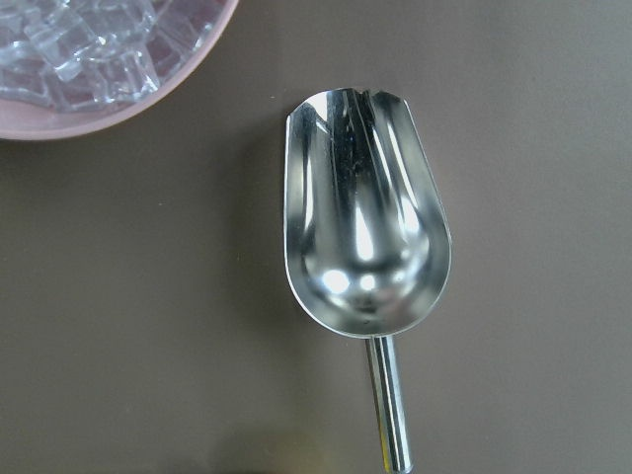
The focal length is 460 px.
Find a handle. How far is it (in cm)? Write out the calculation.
Pixel: (380, 348)
Edge pixels: (376, 407), (401, 403)
Apparent size = √((401 − 376)² + (407 − 403)²) = 25 px
True size ≈ 1.6 cm
Distance from the camera = focal length × true size / apparent size = 460 × 1.6 / 25 = 29.4 cm
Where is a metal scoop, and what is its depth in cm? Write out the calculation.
Pixel: (367, 234)
Edge pixels: (289, 280), (445, 280)
Apparent size = 445 − 289 = 156 px
True size ≈ 9.1 cm
Distance from the camera = focal length × true size / apparent size = 460 × 9.1 / 156 = 26.8 cm
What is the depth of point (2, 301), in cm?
30.8
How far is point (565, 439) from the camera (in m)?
0.356
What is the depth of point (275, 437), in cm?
34.6
